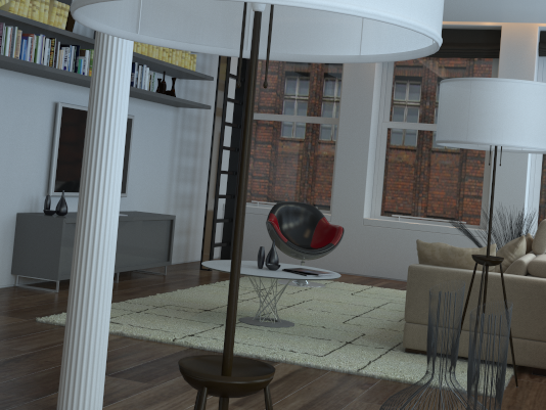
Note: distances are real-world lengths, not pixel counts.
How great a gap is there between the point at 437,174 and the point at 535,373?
5.23 meters

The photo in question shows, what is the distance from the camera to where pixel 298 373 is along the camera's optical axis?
5.16m

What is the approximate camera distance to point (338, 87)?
36.8 feet

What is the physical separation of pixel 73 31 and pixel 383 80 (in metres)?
4.38

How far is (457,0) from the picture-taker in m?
8.98

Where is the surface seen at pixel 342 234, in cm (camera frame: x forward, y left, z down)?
(928, -70, 30)

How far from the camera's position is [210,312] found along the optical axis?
273 inches

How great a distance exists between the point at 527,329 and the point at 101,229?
3.04 metres

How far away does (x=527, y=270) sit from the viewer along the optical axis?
596 cm

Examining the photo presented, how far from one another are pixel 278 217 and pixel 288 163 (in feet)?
6.90

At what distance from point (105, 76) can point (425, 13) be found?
2.52m

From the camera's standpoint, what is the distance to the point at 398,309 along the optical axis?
8031mm

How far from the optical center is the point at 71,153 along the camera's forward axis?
7.98 metres

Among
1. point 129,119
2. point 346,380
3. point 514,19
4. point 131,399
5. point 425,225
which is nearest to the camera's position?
point 131,399

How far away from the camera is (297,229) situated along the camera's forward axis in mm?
9548

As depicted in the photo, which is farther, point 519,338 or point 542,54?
point 542,54

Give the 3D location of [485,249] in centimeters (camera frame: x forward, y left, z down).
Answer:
(593, -138, 29)

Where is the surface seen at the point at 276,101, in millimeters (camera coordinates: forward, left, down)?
(11511, -46, -1319)

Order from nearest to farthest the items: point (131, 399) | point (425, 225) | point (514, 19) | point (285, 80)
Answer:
point (131, 399), point (514, 19), point (425, 225), point (285, 80)

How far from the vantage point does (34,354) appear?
5.06 meters

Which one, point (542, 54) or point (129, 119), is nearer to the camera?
point (129, 119)

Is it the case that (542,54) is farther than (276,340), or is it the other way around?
(542,54)

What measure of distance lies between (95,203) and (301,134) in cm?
764
